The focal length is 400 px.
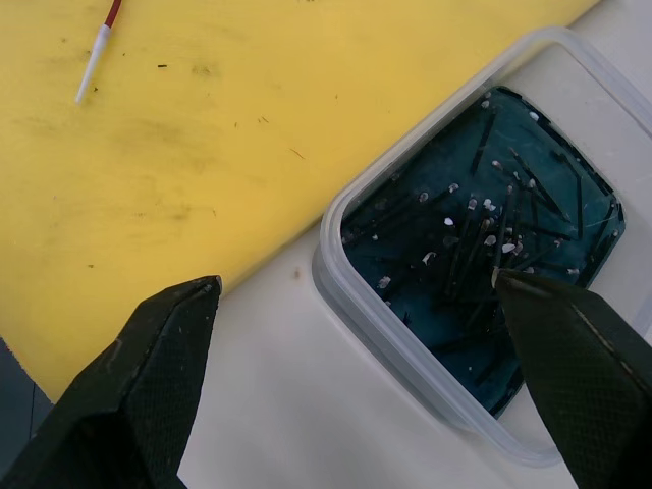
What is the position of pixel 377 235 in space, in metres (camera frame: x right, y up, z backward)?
(0.024, 0.002, -0.190)

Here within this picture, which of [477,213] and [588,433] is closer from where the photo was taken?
[588,433]

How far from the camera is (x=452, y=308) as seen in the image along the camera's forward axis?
19.0 centimetres

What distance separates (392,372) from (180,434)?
0.129 metres

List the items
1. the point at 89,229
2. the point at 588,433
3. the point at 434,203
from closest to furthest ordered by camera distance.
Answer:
the point at 588,433, the point at 89,229, the point at 434,203

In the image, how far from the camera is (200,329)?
0.086 metres

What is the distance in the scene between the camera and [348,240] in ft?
0.610

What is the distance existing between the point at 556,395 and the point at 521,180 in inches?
6.61

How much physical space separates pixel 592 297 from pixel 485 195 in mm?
143

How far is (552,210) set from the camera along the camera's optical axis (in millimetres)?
221

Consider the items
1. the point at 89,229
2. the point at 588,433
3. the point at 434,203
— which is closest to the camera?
the point at 588,433

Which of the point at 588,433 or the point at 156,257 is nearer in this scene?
the point at 588,433

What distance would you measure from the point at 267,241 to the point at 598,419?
13.3 centimetres

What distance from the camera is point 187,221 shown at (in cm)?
16.8

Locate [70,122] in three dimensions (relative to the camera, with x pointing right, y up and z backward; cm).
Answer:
(-10.9, 5.0, -16.8)

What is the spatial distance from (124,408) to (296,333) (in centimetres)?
12.5

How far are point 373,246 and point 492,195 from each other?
75mm

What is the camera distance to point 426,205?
0.200 m

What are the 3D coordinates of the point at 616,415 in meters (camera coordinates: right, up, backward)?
(0.045, -0.027, -0.062)

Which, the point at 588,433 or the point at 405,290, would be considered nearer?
the point at 588,433

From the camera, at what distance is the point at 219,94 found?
18.9 centimetres

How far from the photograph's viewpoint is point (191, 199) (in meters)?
0.171

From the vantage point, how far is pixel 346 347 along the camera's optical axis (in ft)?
0.603
